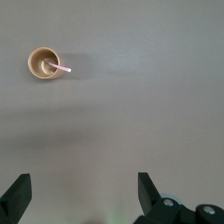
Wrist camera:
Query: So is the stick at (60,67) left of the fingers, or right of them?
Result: The stick at (60,67)? left.
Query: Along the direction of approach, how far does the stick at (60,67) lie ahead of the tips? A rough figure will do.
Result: The stick at (60,67) is 38 centimetres ahead.
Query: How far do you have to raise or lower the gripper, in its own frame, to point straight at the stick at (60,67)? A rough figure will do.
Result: It's 13 centimetres up.
